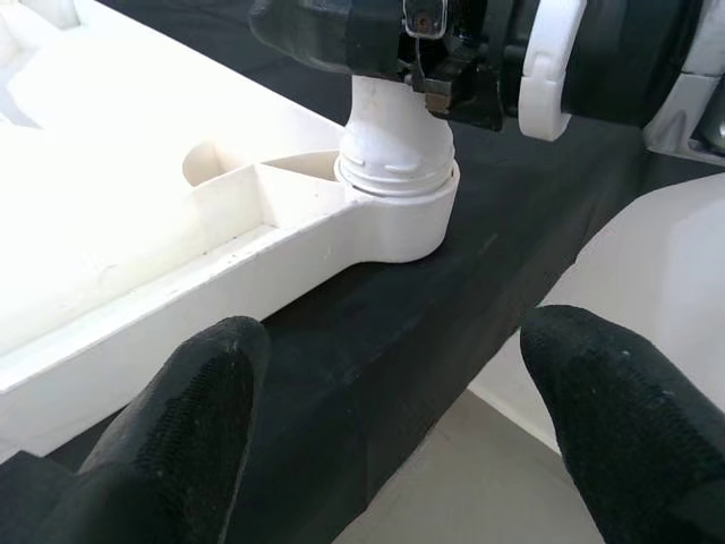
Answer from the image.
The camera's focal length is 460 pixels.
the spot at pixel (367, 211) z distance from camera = 0.215 meters.
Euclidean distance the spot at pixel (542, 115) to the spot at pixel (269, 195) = 0.135 meters.
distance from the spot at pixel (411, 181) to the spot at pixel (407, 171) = 0.005 meters.
